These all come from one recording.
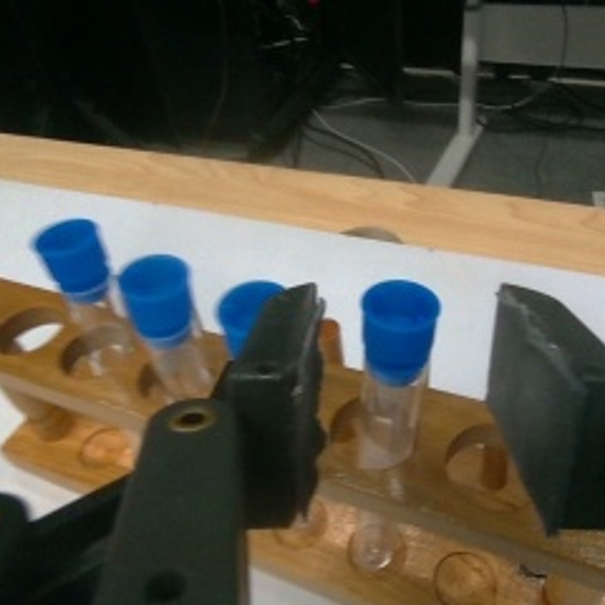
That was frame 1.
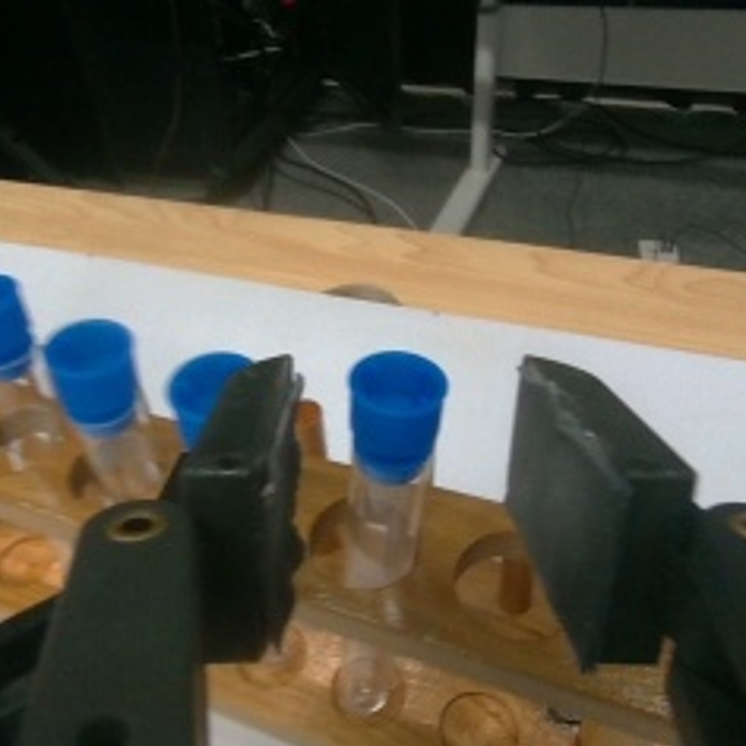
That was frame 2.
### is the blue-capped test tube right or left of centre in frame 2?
Left

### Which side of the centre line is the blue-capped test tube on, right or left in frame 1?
Left

